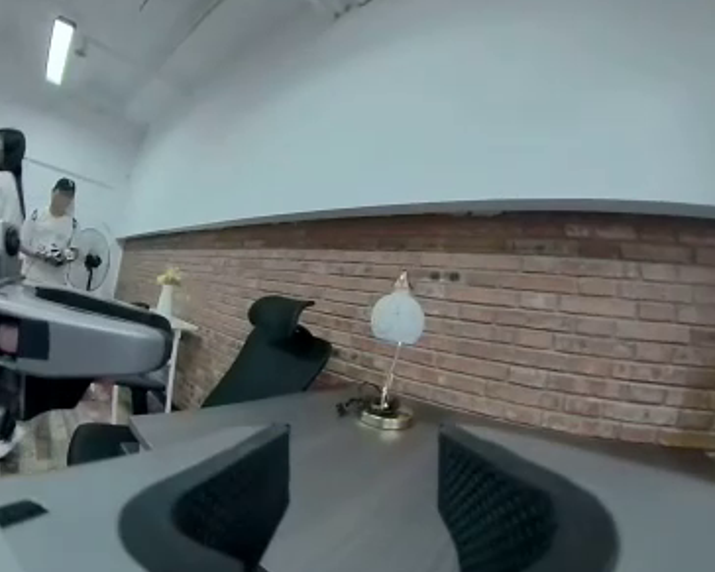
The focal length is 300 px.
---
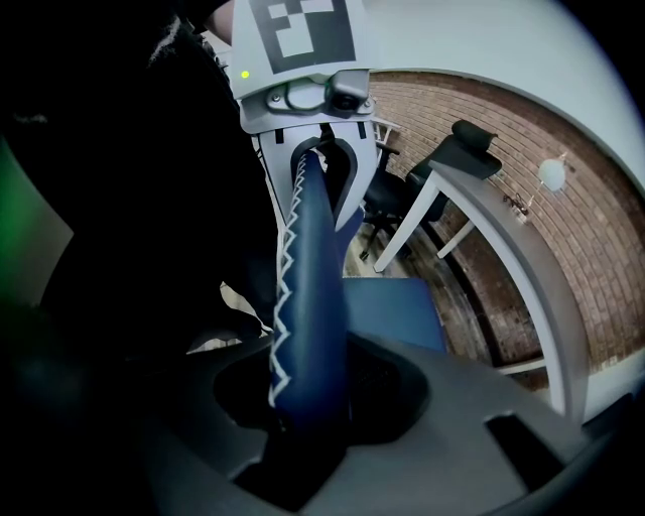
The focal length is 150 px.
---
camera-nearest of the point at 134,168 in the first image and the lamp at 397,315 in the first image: the lamp at 397,315 in the first image
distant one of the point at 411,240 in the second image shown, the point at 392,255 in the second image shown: the point at 411,240 in the second image shown
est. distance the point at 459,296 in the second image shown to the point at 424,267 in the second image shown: 0.381 m
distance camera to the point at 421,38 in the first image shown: 1.029 m
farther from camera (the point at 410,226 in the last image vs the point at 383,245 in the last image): the point at 383,245 in the last image
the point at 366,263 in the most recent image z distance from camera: 1.054 m
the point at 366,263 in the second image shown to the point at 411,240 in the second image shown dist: 0.573 m
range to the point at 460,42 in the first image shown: 0.918 m
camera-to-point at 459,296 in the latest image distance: 0.946 m
